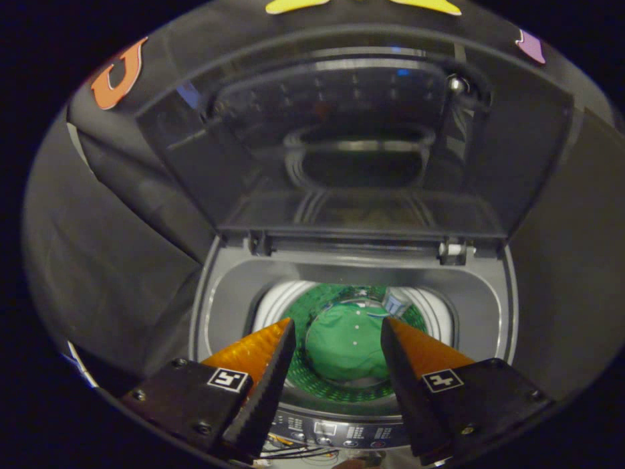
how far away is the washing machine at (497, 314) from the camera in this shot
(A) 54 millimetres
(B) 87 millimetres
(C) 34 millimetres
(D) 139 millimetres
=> (D)
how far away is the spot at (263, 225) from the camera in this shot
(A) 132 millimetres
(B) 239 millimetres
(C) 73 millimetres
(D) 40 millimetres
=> (B)
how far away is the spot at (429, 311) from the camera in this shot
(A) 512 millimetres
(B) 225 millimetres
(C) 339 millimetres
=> (B)
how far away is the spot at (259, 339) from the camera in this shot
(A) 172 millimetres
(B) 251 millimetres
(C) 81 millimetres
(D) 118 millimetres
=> (D)
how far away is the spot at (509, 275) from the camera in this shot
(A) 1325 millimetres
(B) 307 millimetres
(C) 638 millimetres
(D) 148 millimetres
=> (D)
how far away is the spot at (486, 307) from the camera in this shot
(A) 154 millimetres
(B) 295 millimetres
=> (A)
